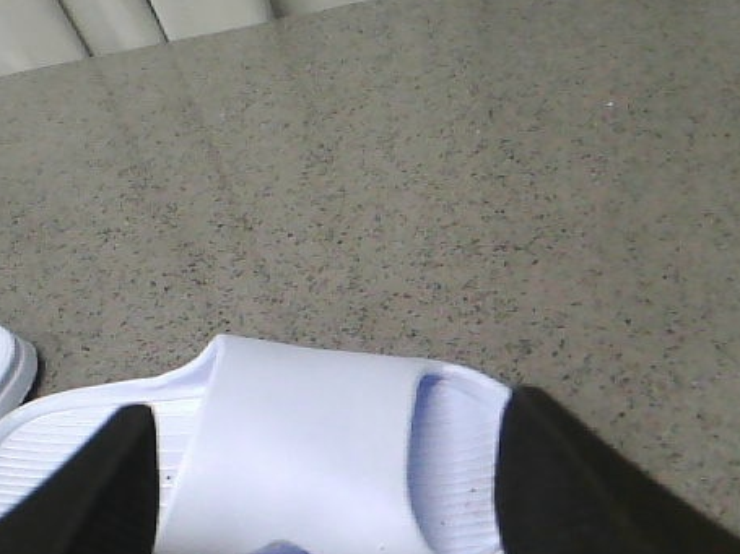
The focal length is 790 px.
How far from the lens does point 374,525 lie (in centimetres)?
25.8

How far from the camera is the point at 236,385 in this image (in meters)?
0.286

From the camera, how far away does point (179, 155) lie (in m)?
0.521

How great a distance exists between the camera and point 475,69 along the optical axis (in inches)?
19.98

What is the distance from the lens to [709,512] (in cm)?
27.7

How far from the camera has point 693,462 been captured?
0.953 ft

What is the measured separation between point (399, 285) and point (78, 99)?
0.368m

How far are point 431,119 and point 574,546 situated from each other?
41.2 centimetres

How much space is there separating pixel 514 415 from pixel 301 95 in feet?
1.512

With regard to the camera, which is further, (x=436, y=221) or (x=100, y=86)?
(x=100, y=86)

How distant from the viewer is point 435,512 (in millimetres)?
282

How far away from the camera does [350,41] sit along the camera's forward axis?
577mm

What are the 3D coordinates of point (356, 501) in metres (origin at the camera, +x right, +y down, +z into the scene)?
(-0.004, 0.072, 0.262)

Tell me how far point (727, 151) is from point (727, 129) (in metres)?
0.018

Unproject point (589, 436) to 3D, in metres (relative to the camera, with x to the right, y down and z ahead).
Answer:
(0.027, 0.019, 0.100)

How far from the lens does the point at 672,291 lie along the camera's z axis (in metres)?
0.345

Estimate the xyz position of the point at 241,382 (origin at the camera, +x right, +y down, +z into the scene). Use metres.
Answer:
(-0.046, 0.038, 0.287)

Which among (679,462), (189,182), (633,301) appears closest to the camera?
(679,462)

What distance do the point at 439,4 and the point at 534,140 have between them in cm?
19.5

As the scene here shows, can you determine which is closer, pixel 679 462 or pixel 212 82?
pixel 679 462

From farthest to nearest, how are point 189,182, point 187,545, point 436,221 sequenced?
point 189,182 > point 436,221 > point 187,545

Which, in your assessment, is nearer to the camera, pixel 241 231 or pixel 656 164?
pixel 656 164

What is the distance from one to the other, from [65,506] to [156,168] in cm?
45.6
